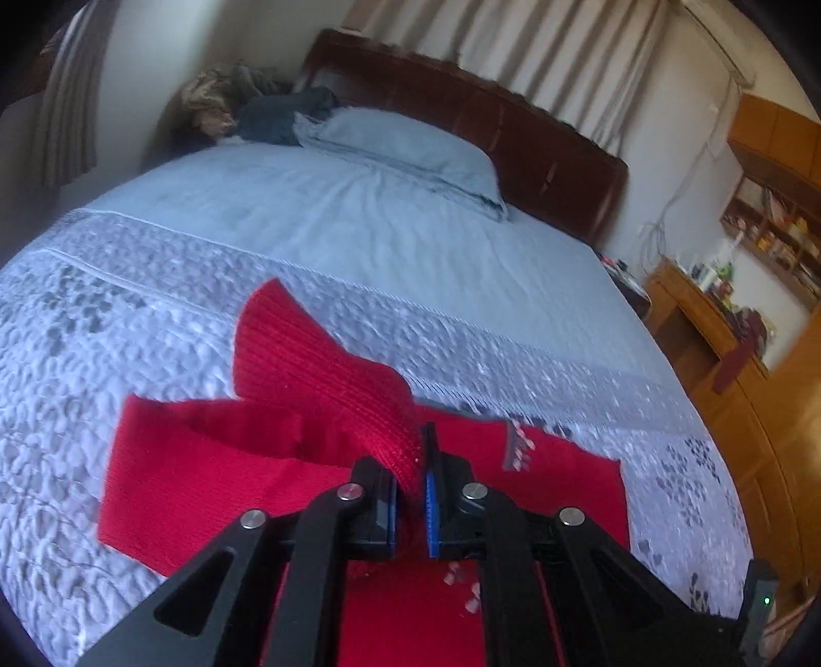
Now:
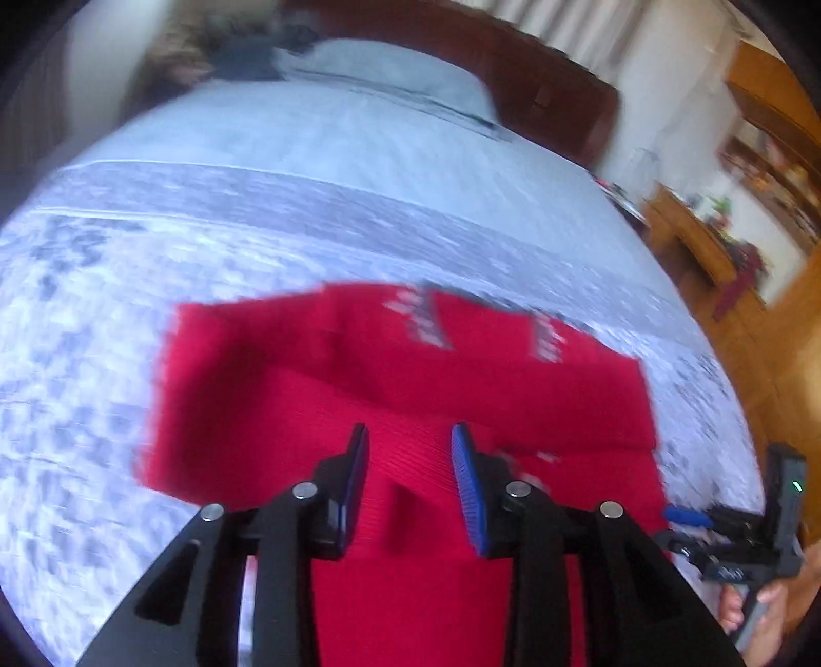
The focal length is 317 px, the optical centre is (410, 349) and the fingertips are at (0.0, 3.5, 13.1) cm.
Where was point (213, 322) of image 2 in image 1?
[189, 417]
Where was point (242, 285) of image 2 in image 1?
[224, 382]
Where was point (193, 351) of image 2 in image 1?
[168, 440]
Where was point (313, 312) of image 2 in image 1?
[284, 419]
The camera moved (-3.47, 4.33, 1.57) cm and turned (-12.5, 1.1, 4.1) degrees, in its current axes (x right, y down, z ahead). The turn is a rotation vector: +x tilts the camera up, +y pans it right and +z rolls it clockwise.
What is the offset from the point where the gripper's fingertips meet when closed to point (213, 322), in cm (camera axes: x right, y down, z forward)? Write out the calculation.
Same point in image 1: (189, 417)
Lens distortion: too large to triangulate
Estimated depth ≈ 18.7 cm
Right of the camera ≈ -13.5 cm
Down from the camera ≈ -1.8 cm
Offset = (right, down, depth) - fingertips = (-13.5, -1.8, 18.7) - (0.0, 3.5, 13.1) = (-13.5, -5.3, 5.6) cm
If I closed now, would that point be between the fingertips? no
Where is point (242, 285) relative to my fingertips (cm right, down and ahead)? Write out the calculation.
Same point in image 1: (224, 382)
Lens distortion: too large to triangulate
Estimated depth ≈ 24.6 cm
Right of the camera ≈ -14.7 cm
Down from the camera ≈ -5.6 cm
Offset = (right, down, depth) - fingertips = (-14.7, -5.6, 24.6) - (0.0, 3.5, 13.1) = (-14.7, -9.1, 11.5) cm
If I closed now, would that point be between the fingertips? no
